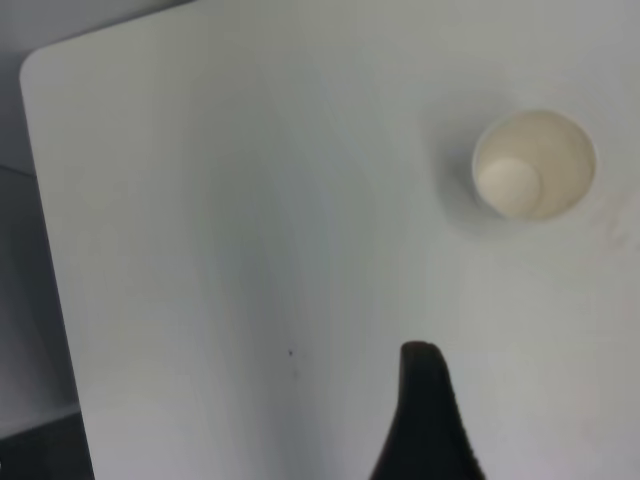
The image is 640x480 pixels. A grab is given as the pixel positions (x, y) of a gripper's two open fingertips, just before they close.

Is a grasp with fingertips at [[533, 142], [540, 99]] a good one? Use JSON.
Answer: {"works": true}

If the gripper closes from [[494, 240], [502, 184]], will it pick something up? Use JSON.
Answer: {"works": true}

